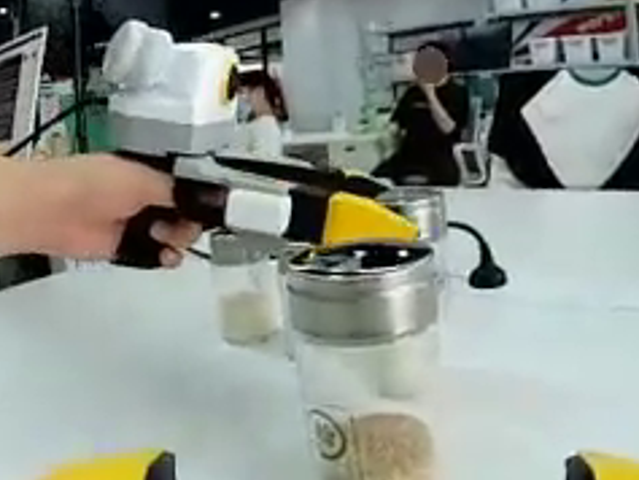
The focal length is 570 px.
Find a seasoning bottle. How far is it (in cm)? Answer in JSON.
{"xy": [359, 300], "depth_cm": 18.0}
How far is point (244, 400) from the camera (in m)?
0.347
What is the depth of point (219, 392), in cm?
35.8
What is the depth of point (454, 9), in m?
5.614
